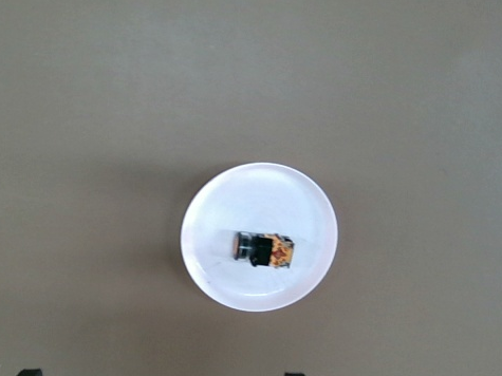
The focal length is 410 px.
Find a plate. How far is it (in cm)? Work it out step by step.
Pixel: (262, 198)
Edges: (181, 237), (336, 237)
Span in pixels = 336 - 181 = 155 px
True span: about 18.5 cm
Depth = focal length * true span / span in pixels = 410 * 18.5 / 155 = 48.9 cm
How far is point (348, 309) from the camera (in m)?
0.53
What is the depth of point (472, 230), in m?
0.50
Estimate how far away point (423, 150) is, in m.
0.47
